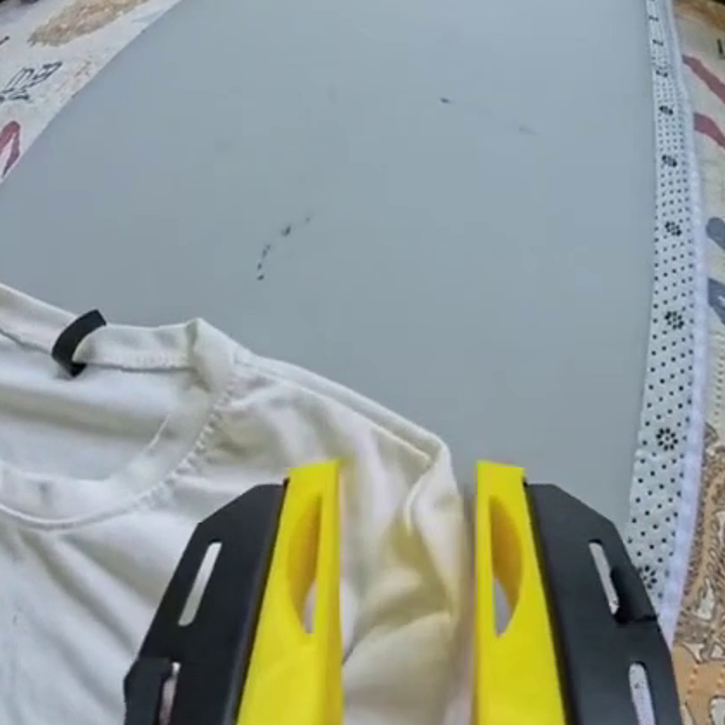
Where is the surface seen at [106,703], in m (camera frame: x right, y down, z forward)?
(-0.132, 0.158, 0.183)

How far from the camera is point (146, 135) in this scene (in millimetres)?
368

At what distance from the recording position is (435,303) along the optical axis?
10.26 inches

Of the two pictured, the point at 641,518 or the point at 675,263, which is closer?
the point at 641,518

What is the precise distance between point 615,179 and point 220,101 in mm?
302

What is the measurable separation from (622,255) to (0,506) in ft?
1.279

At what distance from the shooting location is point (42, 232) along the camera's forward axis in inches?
13.20

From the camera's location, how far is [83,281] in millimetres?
302

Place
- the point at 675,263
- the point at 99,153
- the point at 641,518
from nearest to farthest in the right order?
1. the point at 641,518
2. the point at 675,263
3. the point at 99,153

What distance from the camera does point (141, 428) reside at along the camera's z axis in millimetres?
241

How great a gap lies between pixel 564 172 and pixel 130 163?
313mm

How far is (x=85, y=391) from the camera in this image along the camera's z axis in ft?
0.821

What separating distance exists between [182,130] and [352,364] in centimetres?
25.7

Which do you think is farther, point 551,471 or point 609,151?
point 609,151

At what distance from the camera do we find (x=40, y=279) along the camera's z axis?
31.1 cm

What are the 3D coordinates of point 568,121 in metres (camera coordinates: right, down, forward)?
(0.145, -0.184, 0.328)

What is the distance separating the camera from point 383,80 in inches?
14.25

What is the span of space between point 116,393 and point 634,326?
283 mm

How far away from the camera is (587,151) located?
312 millimetres

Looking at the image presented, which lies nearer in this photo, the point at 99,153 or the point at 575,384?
the point at 575,384

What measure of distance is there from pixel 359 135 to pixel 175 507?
265 millimetres

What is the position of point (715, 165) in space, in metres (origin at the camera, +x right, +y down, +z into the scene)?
(0.268, -0.172, 0.317)

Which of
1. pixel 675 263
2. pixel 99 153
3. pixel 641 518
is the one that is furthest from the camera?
pixel 99 153
